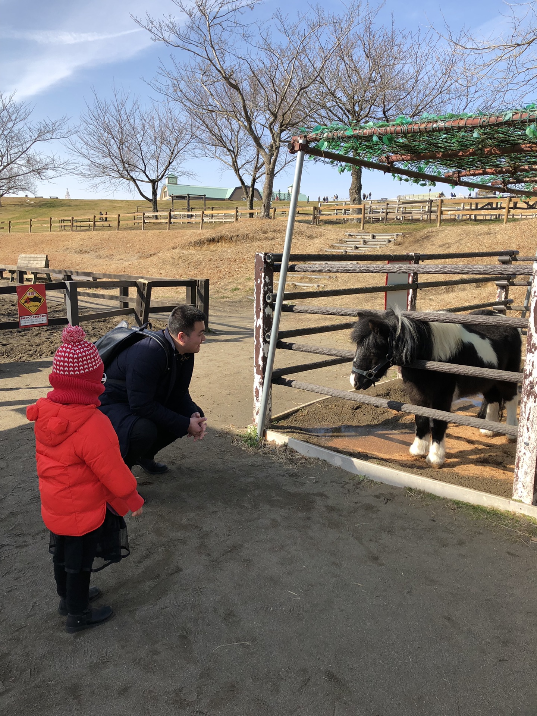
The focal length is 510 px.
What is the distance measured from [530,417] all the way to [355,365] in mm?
1290

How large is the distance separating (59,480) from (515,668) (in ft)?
6.82

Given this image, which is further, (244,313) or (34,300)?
(244,313)

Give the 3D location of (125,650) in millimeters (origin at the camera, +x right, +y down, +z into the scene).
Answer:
(-613, 1255, 2168)

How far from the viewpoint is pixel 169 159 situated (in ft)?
142

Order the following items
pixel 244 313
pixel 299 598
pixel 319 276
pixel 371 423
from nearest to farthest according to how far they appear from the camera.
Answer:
pixel 299 598 < pixel 371 423 < pixel 244 313 < pixel 319 276

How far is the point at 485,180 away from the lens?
618cm

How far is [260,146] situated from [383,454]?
24351 millimetres

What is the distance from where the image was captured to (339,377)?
269 inches

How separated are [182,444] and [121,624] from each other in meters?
2.31

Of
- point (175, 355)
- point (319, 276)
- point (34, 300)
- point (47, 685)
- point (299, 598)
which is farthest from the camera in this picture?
point (319, 276)

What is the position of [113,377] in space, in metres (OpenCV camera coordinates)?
(-1.04, 0.13, 3.40)

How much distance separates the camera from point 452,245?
18.0m

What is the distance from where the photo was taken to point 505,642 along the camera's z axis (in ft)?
7.37

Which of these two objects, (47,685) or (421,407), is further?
(421,407)

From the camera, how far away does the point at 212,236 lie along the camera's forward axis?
75.3 ft

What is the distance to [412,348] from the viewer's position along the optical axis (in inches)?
156

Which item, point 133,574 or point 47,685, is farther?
point 133,574

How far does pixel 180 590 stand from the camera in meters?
2.57

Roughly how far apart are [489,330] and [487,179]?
2.48 m

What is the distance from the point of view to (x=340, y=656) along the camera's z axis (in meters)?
2.15

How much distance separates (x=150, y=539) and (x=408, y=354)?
2.32 m

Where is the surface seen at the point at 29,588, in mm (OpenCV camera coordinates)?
(-1219, 1174, 2576)
